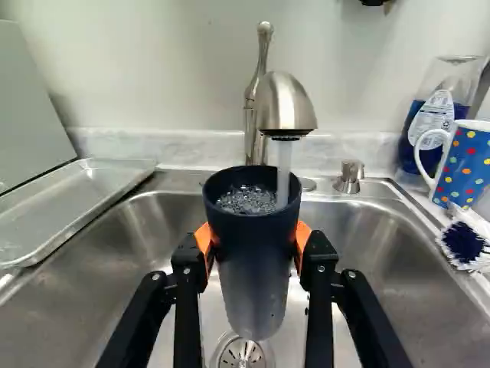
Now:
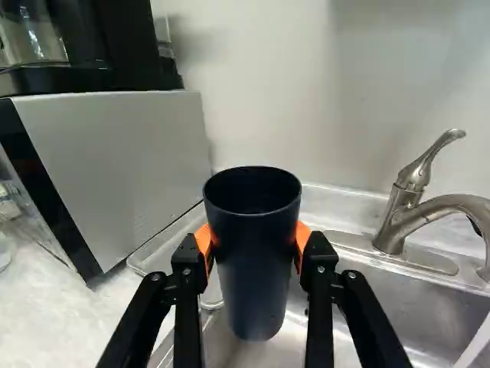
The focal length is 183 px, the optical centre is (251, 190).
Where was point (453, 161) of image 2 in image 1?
[302, 86]
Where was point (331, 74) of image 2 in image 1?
out of view
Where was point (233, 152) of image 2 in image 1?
[91, 105]
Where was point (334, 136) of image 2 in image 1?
[193, 71]
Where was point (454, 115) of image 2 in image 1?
[292, 35]
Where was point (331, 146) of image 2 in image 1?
[194, 82]
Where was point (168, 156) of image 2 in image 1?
out of view
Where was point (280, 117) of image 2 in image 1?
[131, 52]
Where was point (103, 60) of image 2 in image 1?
out of view
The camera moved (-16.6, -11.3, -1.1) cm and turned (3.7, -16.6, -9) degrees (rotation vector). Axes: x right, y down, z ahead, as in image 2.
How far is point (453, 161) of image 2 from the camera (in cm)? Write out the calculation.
Match in image 1: (302, 86)
Lens distortion: too large to triangulate
Estimated depth ≈ 36.9 cm
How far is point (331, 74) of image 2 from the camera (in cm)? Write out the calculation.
Match in image 1: out of view, so can't triangulate
Estimated depth ≈ 39.5 cm
